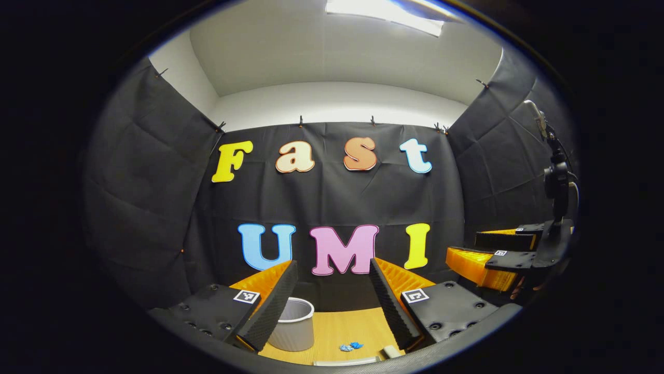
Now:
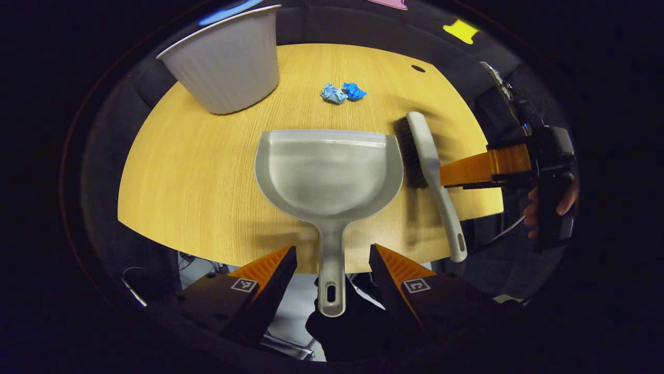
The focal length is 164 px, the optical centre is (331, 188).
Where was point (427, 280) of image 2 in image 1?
on the gripper
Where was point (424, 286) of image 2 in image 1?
on the gripper
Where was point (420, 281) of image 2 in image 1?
on the gripper
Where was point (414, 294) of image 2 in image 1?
on the gripper
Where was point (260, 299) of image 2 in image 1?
on the gripper
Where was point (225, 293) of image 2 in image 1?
on the gripper
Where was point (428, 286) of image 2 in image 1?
on the gripper
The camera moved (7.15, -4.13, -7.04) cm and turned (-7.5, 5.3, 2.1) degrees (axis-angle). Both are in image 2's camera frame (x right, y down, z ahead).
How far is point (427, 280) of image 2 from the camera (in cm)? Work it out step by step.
Match in image 1: it moves with the camera, so can't triangulate
Depth ≈ 6.8 cm
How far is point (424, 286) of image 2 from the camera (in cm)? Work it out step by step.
Match in image 1: it moves with the camera, so can't triangulate
Depth ≈ 6.3 cm
